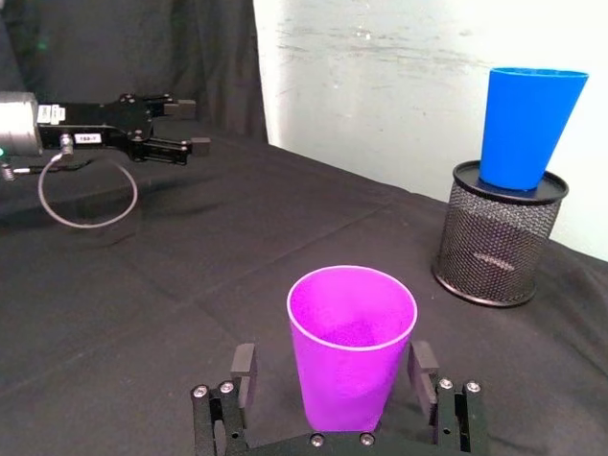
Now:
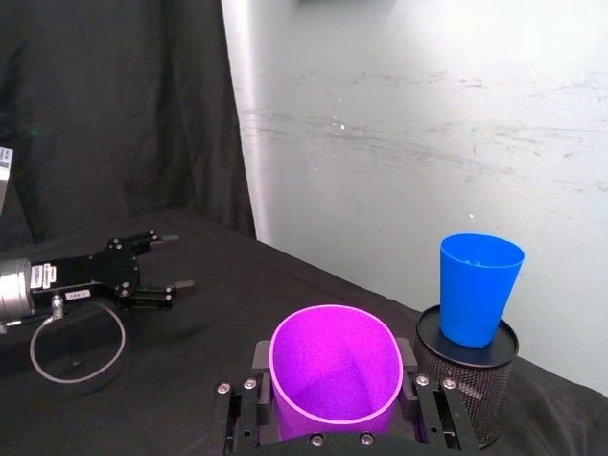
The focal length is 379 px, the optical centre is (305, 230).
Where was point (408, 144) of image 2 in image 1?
[438, 51]
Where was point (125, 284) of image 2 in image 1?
[138, 131]
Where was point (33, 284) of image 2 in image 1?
[40, 119]
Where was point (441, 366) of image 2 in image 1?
[481, 203]
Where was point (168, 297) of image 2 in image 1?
[183, 148]
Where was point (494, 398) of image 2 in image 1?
[534, 245]
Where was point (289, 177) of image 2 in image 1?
[307, 98]
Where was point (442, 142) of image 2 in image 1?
[477, 46]
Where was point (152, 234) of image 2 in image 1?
[166, 97]
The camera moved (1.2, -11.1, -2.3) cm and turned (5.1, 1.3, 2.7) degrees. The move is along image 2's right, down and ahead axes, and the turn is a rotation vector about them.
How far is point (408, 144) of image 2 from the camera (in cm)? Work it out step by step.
Same point in image 1: (438, 51)
Lens distortion: small
With the camera's turn undone = (438, 51) rotated by (-5.1, -1.3, -2.7) degrees = (416, 86)
Shift in y = 86 - 144 = -58 px
Pixels from centre = 86 - 230 = -144 px
Depth = (focal length * move down - pixels from centre * move ahead) / shift = (379 * (-11.1) - (-144) * (-2.3)) / (-58) = (-4206.9 - 331.2) / (-58) = -4538.1 / (-58) = 78.2 cm
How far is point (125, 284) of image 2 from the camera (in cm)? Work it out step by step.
Same point in image 1: (138, 131)
Lens distortion: small
With the camera's turn undone = (138, 131) rotated by (-5.1, -1.3, -2.7) degrees = (127, 174)
Shift in y = 174 - 284 = -110 px
Pixels from centre = 174 - 230 = -56 px
Depth = (focal length * move down - pixels from centre * move ahead) / shift = (379 * (-11.1) - (-56) * (-2.3)) / (-110) = (-4206.9 - 128.8) / (-110) = -4335.7 / (-110) = 39.4 cm
